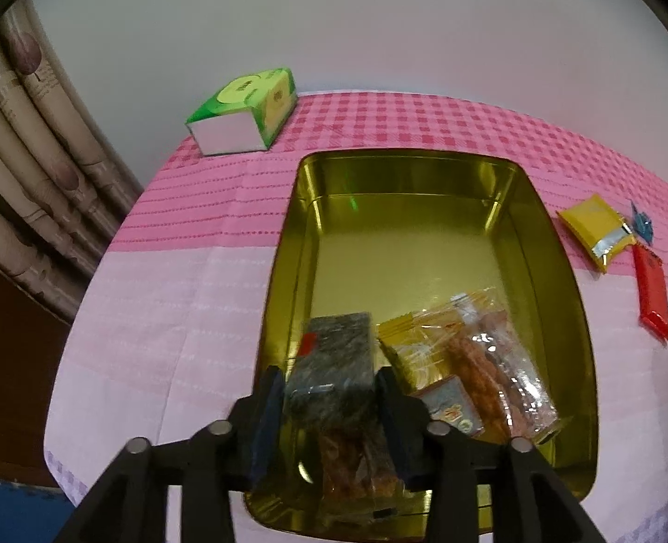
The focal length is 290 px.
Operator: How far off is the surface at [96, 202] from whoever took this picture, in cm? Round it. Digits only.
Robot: 52
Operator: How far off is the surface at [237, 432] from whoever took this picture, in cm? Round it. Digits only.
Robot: 7
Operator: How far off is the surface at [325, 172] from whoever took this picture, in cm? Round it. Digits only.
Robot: 22
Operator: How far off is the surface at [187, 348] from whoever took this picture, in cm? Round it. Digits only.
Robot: 18
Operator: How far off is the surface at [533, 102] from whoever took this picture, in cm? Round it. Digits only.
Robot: 30
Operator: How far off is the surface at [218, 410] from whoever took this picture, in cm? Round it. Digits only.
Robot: 16
